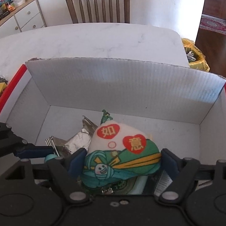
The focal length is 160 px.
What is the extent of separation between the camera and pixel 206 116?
0.653ft

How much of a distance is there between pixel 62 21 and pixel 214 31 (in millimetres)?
2022

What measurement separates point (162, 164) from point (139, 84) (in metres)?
0.107

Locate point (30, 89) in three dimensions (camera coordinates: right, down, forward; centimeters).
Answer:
(-13.1, -3.8, 22.1)

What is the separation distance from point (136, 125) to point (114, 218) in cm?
20.0

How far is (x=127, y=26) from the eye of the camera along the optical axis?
417 mm

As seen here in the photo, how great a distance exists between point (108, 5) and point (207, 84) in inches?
41.32

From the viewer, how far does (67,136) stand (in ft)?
0.804

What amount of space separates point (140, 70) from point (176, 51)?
0.224m

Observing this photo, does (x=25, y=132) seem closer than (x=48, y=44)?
Yes

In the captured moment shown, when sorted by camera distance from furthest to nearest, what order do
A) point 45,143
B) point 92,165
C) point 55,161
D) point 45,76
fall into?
point 45,143
point 45,76
point 92,165
point 55,161

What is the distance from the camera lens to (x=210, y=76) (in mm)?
147

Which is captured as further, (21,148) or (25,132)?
(25,132)

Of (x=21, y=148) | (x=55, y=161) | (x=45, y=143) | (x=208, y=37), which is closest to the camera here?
(x=55, y=161)

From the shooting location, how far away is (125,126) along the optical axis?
133 millimetres

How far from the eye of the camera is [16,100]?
0.631 feet

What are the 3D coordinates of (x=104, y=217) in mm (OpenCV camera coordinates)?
(-4, 37, 46)

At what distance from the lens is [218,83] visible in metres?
0.149

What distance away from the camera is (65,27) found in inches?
18.40

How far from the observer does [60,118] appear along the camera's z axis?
0.871ft

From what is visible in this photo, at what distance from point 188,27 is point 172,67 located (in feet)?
3.691

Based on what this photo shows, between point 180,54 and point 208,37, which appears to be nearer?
point 180,54

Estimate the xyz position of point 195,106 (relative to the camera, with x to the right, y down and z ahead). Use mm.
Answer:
(113, -9, 195)
